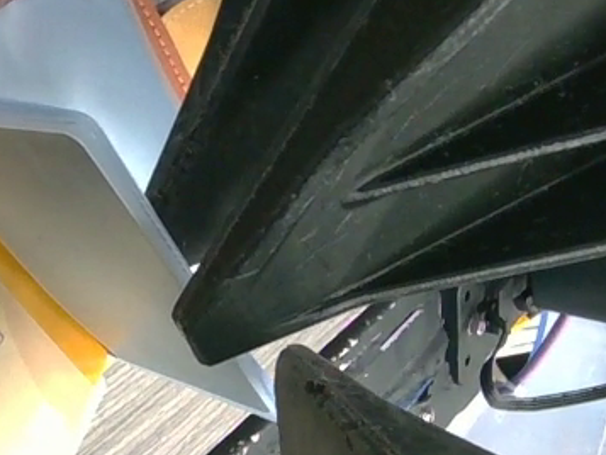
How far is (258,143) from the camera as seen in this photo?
0.411ft

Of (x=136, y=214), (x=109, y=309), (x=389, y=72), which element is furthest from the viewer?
(x=109, y=309)

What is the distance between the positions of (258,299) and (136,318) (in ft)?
0.148

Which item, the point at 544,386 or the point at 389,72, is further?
the point at 544,386

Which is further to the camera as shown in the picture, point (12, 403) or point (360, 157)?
point (12, 403)

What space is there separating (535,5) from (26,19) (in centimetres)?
10.7

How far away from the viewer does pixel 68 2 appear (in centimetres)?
16.6

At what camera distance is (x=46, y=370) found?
0.525 ft

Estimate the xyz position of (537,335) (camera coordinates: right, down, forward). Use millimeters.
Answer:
(144, 69, 505)

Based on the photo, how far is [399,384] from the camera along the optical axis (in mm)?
371

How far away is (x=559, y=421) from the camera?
62.4 centimetres

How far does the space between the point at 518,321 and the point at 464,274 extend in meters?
0.356

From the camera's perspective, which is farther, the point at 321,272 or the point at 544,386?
the point at 544,386

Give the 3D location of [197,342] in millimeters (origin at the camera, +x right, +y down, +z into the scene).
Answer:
(-16, 18, 113)

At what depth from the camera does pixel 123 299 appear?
0.142 metres

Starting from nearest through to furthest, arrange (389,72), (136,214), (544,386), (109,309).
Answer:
(389,72) < (136,214) < (109,309) < (544,386)

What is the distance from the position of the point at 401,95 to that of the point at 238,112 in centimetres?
3.4

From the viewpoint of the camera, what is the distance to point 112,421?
209 millimetres

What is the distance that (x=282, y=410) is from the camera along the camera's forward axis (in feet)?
0.454

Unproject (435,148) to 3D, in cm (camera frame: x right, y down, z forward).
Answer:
(1.7, -1.1, 10.8)

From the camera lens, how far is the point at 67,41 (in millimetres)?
166

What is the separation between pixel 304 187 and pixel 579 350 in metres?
0.527
